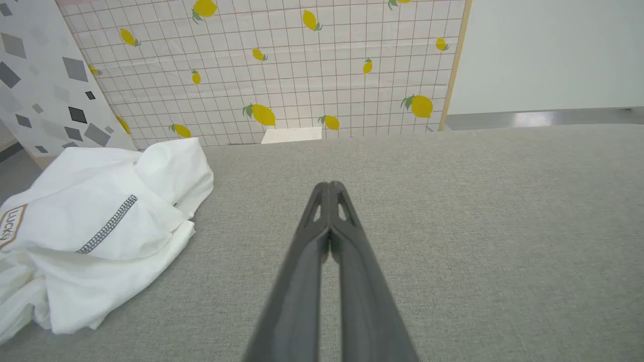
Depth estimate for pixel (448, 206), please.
About 27.9 centimeters.
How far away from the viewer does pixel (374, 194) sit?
About 30.5 centimeters.
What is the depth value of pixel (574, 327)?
About 17.5 centimeters.
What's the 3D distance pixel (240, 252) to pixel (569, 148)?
About 49.5 centimeters.
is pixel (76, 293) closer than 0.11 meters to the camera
No.
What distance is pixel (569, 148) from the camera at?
About 36.3 centimeters.
